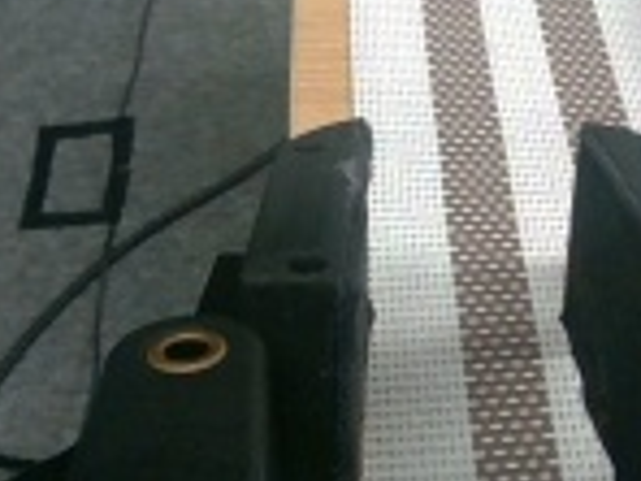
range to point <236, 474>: 5.9 cm.
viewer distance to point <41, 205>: 100.1 cm.
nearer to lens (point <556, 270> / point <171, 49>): Point <556, 270>.
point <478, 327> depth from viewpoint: 14.1 cm.
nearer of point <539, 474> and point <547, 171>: Point <539, 474>.
